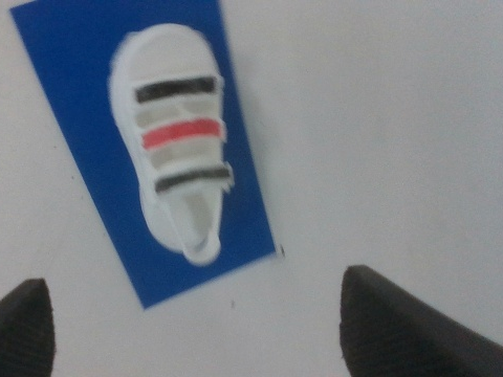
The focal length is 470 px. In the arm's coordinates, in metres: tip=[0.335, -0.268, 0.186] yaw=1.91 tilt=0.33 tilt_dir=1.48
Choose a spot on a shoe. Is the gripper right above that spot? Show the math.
Shoe: pixel (174, 147)
Spot straight below the gripper: (103, 112)
Gap right in the picture ~ 0.025 m
Gap up in the picture ~ -0.004 m
Picture right, in the arm's axes = (cos(yaw), sin(yaw)) = (cos(1.91), sin(1.91)) = (-0.333, 0.943)
Picture up, in the arm's axes = (-sin(yaw), cos(yaw)) = (-0.943, -0.333)
Move = gap right * picture right + gap up * picture up = 0.025 * (-0.333, 0.943) + (-0.004) * (-0.943, -0.333) = (-0.005, 0.025) m
Target = tip + move = (0.335, -0.268) + (-0.005, 0.025) = (0.330, -0.243) m
Distance to move = sqrt((-0.005)**2 + 0.025**2) = 0.025 m
Lined up (within 0.02 m)? 0.025 >= 0.02, so no
